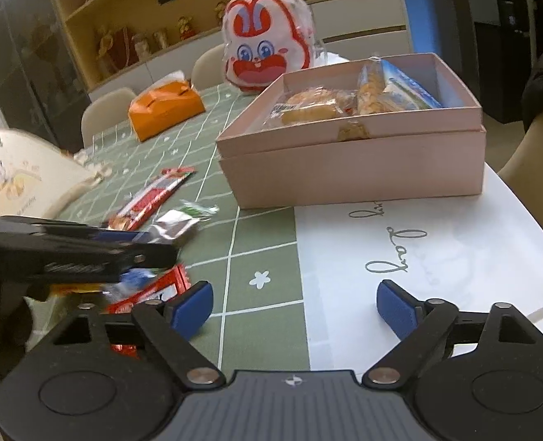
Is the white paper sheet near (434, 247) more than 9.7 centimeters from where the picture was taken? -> yes
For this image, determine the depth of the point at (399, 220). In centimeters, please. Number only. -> 19.8
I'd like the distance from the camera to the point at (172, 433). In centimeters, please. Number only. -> 4.1
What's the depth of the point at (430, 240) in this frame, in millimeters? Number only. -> 176
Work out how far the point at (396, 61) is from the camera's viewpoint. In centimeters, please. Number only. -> 30.7
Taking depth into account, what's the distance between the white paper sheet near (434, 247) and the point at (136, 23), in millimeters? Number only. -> 1876
